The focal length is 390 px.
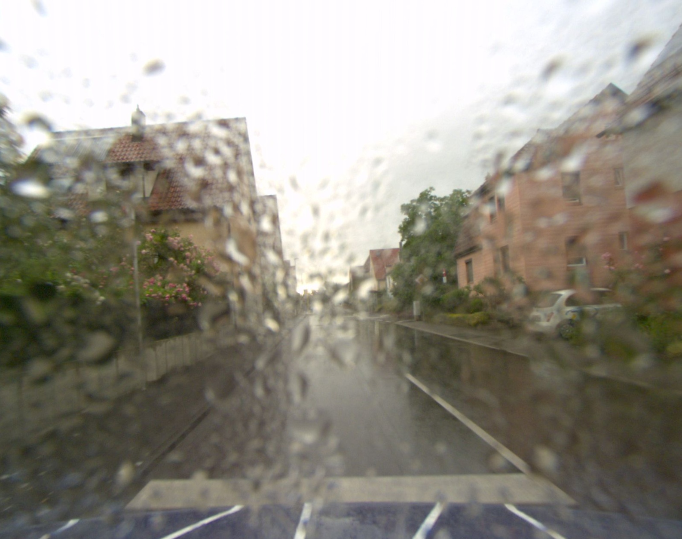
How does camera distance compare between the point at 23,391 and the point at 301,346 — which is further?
the point at 301,346

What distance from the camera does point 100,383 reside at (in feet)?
17.2

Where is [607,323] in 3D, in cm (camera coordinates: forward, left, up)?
(1035, -659, -140)

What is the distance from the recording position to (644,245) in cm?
1131

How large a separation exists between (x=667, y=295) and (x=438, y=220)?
82.9ft

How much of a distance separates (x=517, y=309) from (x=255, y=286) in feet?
41.0

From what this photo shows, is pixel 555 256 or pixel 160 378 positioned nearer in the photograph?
pixel 160 378

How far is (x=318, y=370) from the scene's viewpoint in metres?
9.64

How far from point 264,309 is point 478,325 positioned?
37.3ft

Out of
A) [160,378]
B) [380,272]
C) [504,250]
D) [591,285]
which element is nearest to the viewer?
[160,378]

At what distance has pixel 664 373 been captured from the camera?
8.15 meters

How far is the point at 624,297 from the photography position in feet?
35.4

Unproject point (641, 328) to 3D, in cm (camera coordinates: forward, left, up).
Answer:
(1031, -739, -152)

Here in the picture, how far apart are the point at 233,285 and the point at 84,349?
9237 mm

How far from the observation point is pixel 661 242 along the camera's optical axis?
36.0 feet

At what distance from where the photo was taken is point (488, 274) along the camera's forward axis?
21.6 metres

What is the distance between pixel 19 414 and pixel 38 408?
0.88 feet

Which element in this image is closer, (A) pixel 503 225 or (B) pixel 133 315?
(B) pixel 133 315

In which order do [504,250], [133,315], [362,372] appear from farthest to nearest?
[504,250] > [362,372] > [133,315]

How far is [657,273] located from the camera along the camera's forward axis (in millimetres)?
10632

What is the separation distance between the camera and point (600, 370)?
8654mm

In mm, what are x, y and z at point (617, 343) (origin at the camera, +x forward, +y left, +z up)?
(9297, -6174, -1710)

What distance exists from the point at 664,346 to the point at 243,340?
505 inches
